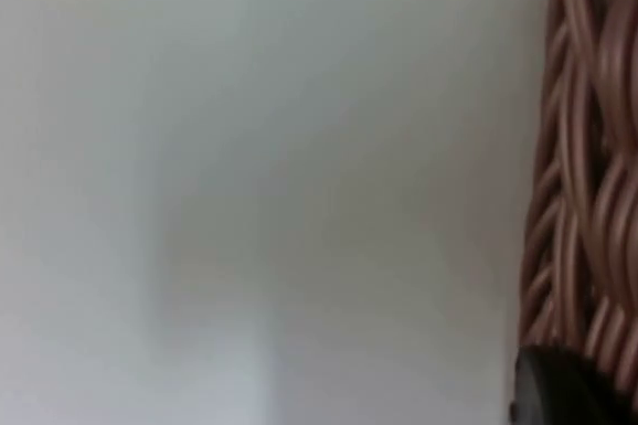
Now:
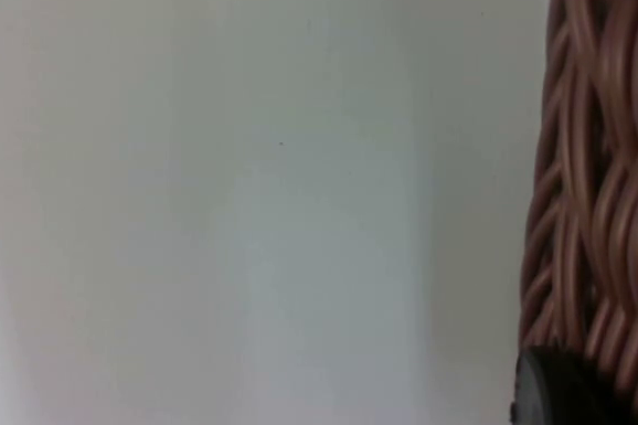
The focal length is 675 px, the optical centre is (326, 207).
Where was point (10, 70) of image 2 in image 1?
out of view
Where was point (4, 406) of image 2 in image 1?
out of view
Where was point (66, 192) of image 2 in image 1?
out of view
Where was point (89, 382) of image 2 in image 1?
out of view
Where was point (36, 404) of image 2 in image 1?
out of view
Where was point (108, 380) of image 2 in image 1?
out of view
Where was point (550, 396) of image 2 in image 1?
on the gripper
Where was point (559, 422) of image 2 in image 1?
on the gripper
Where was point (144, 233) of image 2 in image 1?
out of view
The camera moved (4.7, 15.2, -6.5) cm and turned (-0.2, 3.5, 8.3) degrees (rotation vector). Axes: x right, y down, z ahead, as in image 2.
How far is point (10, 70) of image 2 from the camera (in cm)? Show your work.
Same point in image 1: out of view, so can't triangulate
Estimated depth ~ 20.3 cm
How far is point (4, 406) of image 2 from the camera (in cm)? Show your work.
Same point in image 1: out of view, so can't triangulate
Estimated depth ~ 21.7 cm
